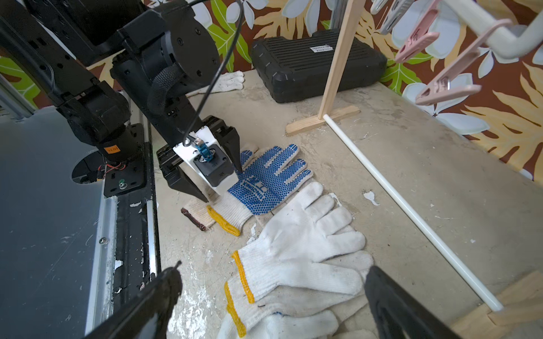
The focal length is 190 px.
> Determine whether the spot at (488, 271) is positioned farther from the camera than the spot at (142, 294). (Y/N)
Y
> Which is the closer of the two, the spot at (222, 309) or the spot at (358, 121)? Use a full sentence.
Between the spot at (358, 121) and the spot at (222, 309), the nearer to the camera turns out to be the spot at (222, 309).
> Depth estimate for the spot at (377, 311), please. Give it in millimeters. No need to be exact. Use a full sentence.
The distance between the lens and the spot at (377, 311) is 86 mm.
> Find the depth of the spot at (82, 165). Give it in millimeters. No need to be exact. Use a full sentence.
In camera coordinates, the spot at (82, 165) has a depth of 403 mm.
